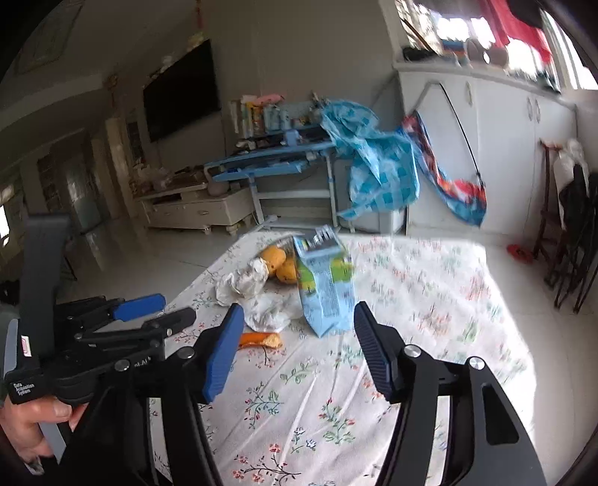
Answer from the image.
Q: Which sits further from the lens, the carton at (325, 284) or the spot at (397, 80)?
A: The spot at (397, 80)
Q: The peel at (260, 339) farther than the spot at (378, 427) by?
A: 0.110 m
Q: Which object, the spot at (391, 332) or the spot at (133, 94), has more distance to the camera?
A: The spot at (133, 94)
